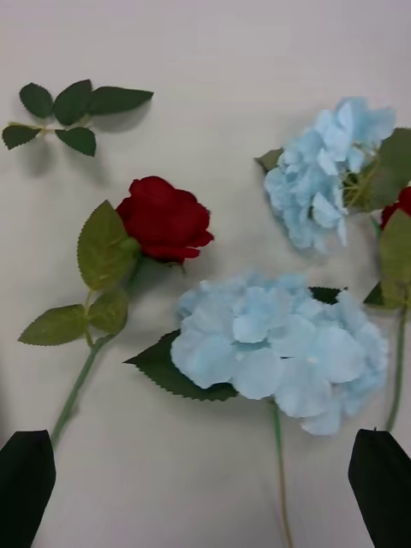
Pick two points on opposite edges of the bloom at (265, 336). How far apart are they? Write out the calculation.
True size ~ 16.7 cm
Edge pixels: (180, 301), (380, 383)
Size in the image = sqrt((380 - 180)**2 + (383 - 301)**2) = 216 px
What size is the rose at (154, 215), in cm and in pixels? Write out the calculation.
True size ~ 7.1 cm
Edge pixels: (125, 198), (204, 245)
Size in the image = sqrt((204 - 125)**2 + (245 - 198)**2) = 92 px
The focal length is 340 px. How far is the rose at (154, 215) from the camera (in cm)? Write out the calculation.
Depth = focal length * true size / size in the image = 340 * 7.1 / 92 = 26.2 cm
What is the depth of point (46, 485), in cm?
9.5
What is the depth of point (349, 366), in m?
0.221
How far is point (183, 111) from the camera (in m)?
0.359
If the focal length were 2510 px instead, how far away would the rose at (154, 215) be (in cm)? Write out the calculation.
Depth = focal length * true size / size in the image = 2510 * 7.1 / 92 = 193.7 cm
